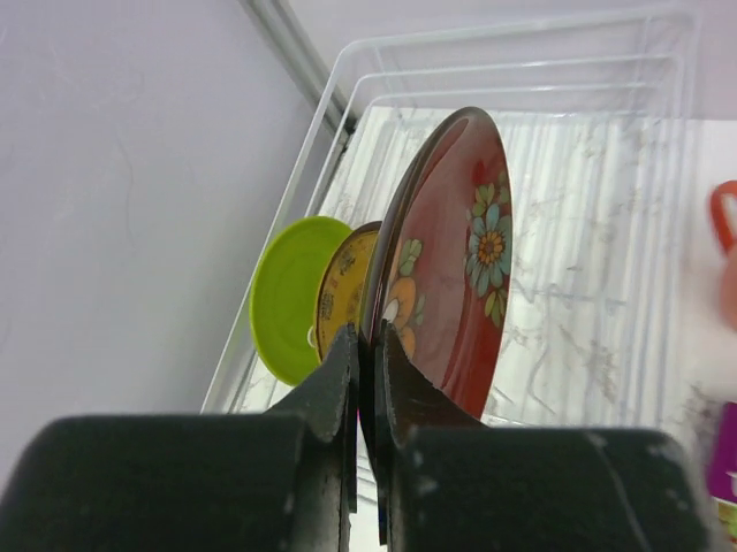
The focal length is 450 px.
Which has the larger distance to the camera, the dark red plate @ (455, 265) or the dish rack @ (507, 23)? the dish rack
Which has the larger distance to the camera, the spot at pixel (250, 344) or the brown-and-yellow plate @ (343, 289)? the spot at pixel (250, 344)
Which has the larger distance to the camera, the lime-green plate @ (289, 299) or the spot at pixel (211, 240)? the spot at pixel (211, 240)
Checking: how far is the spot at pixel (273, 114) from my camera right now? approximately 51.2 cm
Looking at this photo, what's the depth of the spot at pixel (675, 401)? approximately 33.8 cm
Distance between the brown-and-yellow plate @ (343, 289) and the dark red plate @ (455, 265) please approximately 16.8 cm
